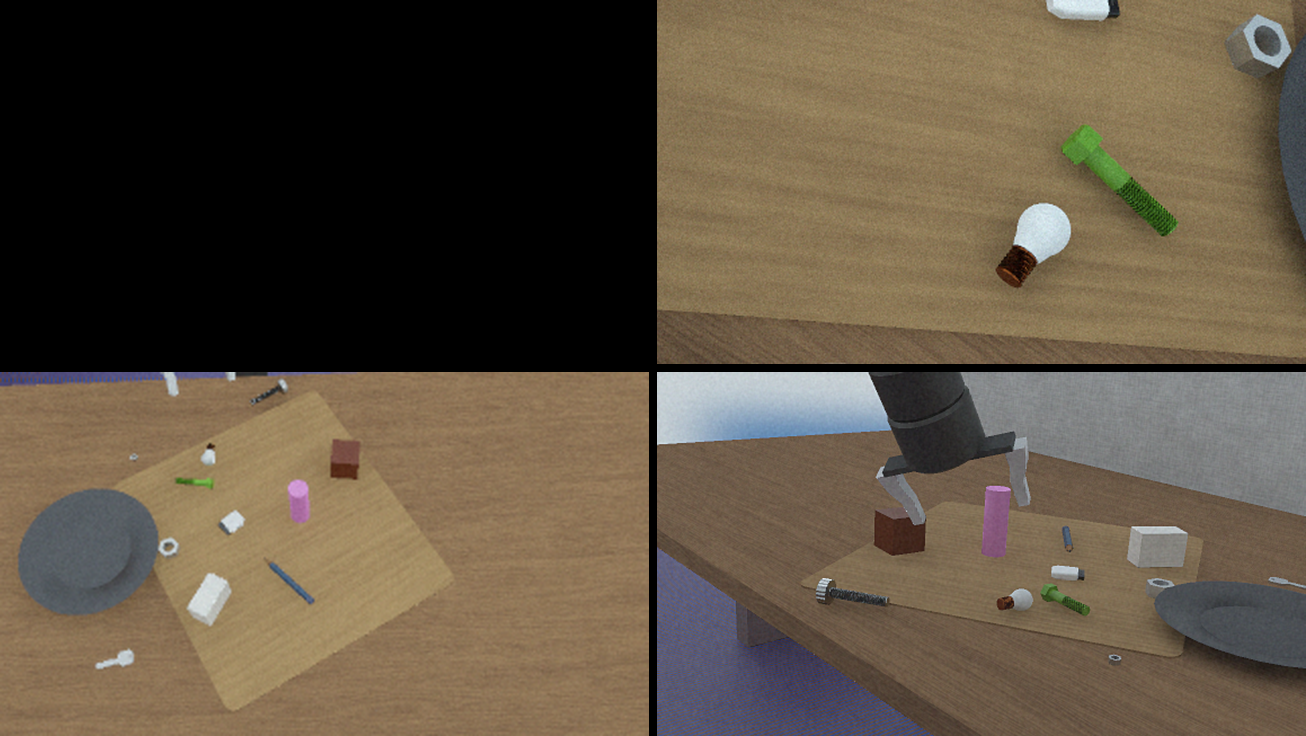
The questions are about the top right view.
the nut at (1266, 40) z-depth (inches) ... 12.4
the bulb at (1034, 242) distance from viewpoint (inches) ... 9.1
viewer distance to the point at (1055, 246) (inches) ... 9.2
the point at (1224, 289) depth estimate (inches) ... 10.9
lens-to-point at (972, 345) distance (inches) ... 9.2
